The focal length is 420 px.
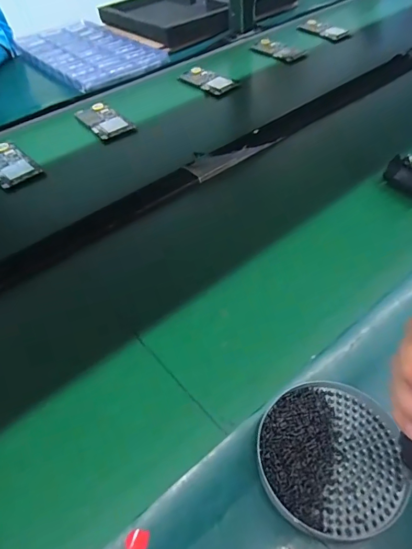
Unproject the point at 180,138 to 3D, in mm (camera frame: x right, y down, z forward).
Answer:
(-57, -299, 915)

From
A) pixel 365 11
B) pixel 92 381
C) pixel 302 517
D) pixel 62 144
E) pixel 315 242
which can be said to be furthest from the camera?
pixel 365 11

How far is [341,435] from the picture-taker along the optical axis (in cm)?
33.7

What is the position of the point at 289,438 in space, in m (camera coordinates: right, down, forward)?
(0.066, 0.129, 0.327)

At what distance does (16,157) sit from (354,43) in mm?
1111

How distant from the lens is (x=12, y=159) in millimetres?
654

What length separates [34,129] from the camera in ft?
2.328

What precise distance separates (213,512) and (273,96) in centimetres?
117.1

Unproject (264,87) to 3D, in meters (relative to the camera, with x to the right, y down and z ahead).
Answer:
(0.169, -0.541, 1.203)

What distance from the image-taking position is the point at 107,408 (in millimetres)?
397

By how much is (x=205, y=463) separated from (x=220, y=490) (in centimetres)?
2.3

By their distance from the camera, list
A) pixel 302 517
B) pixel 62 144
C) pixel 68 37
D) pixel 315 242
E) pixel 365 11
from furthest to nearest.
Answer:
pixel 365 11
pixel 68 37
pixel 62 144
pixel 315 242
pixel 302 517

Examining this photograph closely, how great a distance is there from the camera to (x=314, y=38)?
3.224ft

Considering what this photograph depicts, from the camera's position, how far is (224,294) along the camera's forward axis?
0.500 meters

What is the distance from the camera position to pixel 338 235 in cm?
54.2

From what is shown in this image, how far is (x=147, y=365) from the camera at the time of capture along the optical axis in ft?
1.366

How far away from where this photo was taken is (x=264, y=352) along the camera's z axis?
1.467 feet

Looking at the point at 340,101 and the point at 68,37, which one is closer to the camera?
the point at 340,101

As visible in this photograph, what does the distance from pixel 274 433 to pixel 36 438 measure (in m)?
0.216

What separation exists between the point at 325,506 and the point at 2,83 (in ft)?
3.408

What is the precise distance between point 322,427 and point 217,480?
0.094 meters

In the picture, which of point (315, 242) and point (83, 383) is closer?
point (83, 383)
